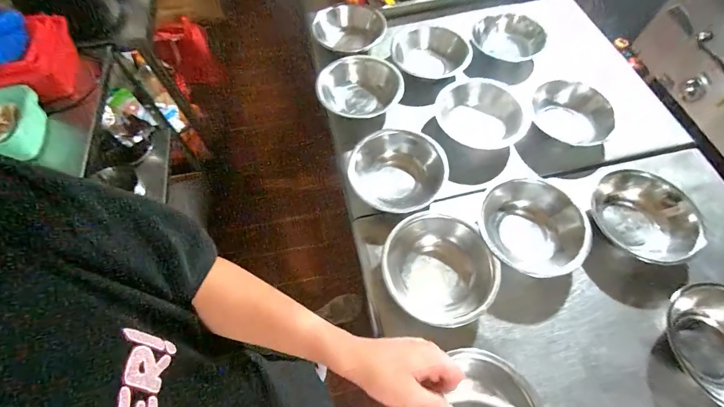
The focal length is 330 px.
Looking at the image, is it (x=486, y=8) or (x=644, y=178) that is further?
(x=486, y=8)

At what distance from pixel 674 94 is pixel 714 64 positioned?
0.504 ft

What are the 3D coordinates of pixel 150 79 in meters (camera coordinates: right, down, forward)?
(-0.879, -0.515, 1.377)

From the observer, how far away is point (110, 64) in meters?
0.976

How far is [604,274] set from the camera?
2.127ft

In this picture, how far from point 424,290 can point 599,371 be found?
30.4cm

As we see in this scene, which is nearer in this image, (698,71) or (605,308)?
(605,308)

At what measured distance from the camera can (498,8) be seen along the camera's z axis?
3.094ft

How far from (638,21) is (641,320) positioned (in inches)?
61.49

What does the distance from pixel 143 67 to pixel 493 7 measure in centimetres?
130.3

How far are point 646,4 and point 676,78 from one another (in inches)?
16.41

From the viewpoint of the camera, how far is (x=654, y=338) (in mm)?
558

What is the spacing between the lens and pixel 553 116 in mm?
743

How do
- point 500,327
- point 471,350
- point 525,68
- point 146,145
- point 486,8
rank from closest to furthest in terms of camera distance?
point 471,350 → point 500,327 → point 525,68 → point 486,8 → point 146,145

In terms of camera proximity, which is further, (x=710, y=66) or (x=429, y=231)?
(x=710, y=66)

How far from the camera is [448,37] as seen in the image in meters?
0.838

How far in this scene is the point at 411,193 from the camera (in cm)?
69.9

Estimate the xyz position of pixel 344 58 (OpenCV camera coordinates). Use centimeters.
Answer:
(-4.3, -35.3, 80.5)

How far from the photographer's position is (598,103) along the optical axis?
2.278ft

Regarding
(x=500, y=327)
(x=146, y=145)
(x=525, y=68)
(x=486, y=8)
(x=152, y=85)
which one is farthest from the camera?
(x=152, y=85)

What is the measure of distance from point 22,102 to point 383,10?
938 millimetres

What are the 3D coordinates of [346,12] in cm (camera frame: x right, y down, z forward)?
(-4.2, -52.2, 90.6)

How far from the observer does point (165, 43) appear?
155.1 centimetres
